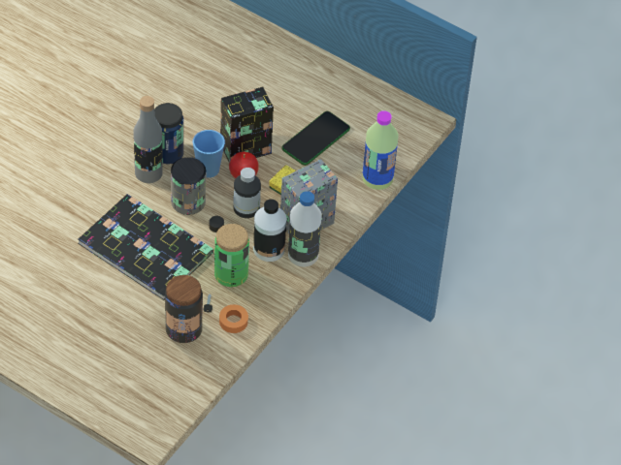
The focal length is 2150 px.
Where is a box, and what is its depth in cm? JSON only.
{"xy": [246, 123], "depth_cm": 455.2}
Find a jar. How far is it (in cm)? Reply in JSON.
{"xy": [171, 131], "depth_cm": 454.3}
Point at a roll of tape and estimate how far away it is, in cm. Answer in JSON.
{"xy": [235, 312], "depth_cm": 438.2}
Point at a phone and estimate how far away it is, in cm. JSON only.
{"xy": [315, 138], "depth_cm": 468.8}
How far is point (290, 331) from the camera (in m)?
5.306
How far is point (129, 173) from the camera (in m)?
4.612
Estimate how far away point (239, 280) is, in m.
4.417
